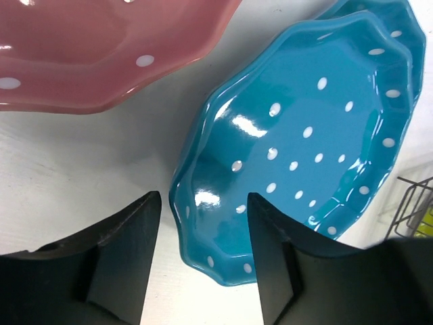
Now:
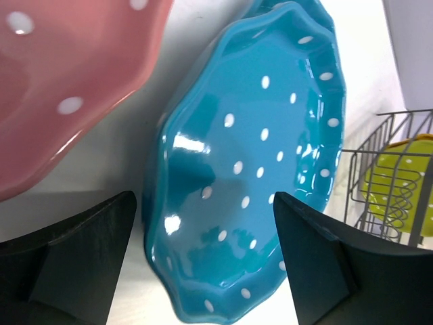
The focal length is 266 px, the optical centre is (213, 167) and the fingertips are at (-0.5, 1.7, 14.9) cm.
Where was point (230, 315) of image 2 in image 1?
[227, 278]
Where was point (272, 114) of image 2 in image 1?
[322, 116]
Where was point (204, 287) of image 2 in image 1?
[211, 245]
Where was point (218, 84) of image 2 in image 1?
[272, 74]
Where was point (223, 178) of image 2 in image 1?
[256, 158]
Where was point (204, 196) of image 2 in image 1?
[234, 168]
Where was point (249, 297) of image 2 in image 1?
[250, 272]
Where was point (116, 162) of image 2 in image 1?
[169, 114]
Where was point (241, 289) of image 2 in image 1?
[244, 263]
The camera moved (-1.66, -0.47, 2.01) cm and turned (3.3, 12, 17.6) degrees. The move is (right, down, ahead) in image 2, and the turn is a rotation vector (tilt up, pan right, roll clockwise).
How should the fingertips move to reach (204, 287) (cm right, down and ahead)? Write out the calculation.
Same point in image 1: (211, 245)
Lens distortion: small
With the camera's turn undone = (211, 245) rotated by (-3.3, -12, -17.6) degrees = (182, 268)
Parallax in x = 182 - 204 = -22 px
Pixels from centre = 182 - 213 = -31 px
Depth = (focal length × move right - pixels from centre × move ahead) / parallax = (266 × (-1.66) - (-31) × 2.01) / (-22) = (-441.56 - (-62.31)) / (-22) = -379.25 / (-22) = 17.2 cm
Right of the camera = (x - centre x) × depth / focal length = (204 - 213) × 17.2 / 266 = -0.6 cm
Down from the camera = (y - centre y) × depth / focal length = (287 - 167) × 17.2 / 266 = 7.8 cm
From the fingertips = (right, down, depth) - fingertips = (-0.6, 7.8, 17.2) - (-0.5, 1.7, 14.9) = (-0.1, 6.1, 2.3) cm
Between the fingers? no
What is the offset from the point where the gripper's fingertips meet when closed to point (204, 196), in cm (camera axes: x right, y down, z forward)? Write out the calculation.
Same point in image 1: (234, 168)
Lens distortion: small
With the camera's turn undone = (234, 168) rotated by (-3.3, -12, -17.6) degrees = (181, 185)
Parallax in x = 181 - 204 = -23 px
Pixels from centre = 181 - 213 = -32 px
Depth = (focal length × move right - pixels from centre × move ahead) / parallax = (266 × (-1.66) - (-32) × 2.01) / (-23) = (-441.56 - (-64.32)) / (-23) = -377.24 / (-23) = 16.4 cm
Right of the camera = (x - centre x) × depth / focal length = (204 - 213) × 16.4 / 266 = -0.6 cm
Down from the camera = (y - centre y) × depth / focal length = (196 - 167) × 16.4 / 266 = 1.8 cm
From the fingertips = (right, down, depth) - fingertips = (-0.6, 1.8, 16.4) - (-0.5, 1.7, 14.9) = (-0.1, 0.1, 1.5) cm
Between the fingers? maybe
